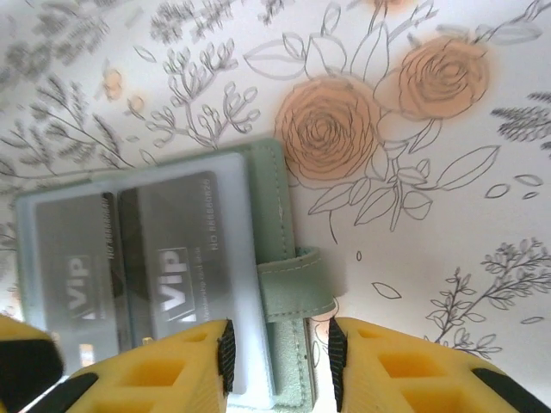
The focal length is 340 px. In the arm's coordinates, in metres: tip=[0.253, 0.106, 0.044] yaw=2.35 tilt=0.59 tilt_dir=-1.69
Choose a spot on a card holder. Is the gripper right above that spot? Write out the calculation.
Card holder: at (280, 232)
Going straight down, the gripper lands at: (308, 310)
Offset right in the image ≈ -0.012 m
Offset up in the image ≈ 0.026 m
Image right, in the arm's axes = (cos(yaw), sin(yaw)) = (cos(2.35), sin(2.35)) = (-0.703, 0.711)
Image up, in the arm's axes = (-sin(yaw), cos(yaw)) = (-0.711, -0.703)
Move = offset right × image right + offset up × image up = -0.012 × (-0.703, 0.711) + 0.026 × (-0.711, -0.703) = (-0.010, -0.027) m
New position = tip + move = (0.253, 0.106) + (-0.010, -0.027) = (0.243, 0.079) m
Length of the move = √((-0.010)² + (-0.027)²) = 0.029 m
Lined up (within 0.02 m)? 0.029 ≥ 0.02, so no
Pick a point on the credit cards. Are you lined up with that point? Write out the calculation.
Credit cards: at (172, 249)
Going straight down, the gripper lands at: (308, 310)
Offset right in the image ≈ -0.058 m
Offset up in the image ≈ 0.019 m
Image right, in the arm's axes = (cos(yaw), sin(yaw)) = (cos(2.35), sin(2.35)) = (-0.703, 0.711)
Image up, in the arm's axes = (-sin(yaw), cos(yaw)) = (-0.711, -0.703)
Move = offset right × image right + offset up × image up = -0.058 × (-0.703, 0.711) + 0.019 × (-0.711, -0.703) = (0.027, -0.055) m
New position = tip + move = (0.253, 0.106) + (0.027, -0.055) = (0.280, 0.051) m
Length of the move = √(0.027² + (-0.055)²) = 0.061 m
Lined up (within 0.02 m)? 0.061 ≥ 0.02, so no
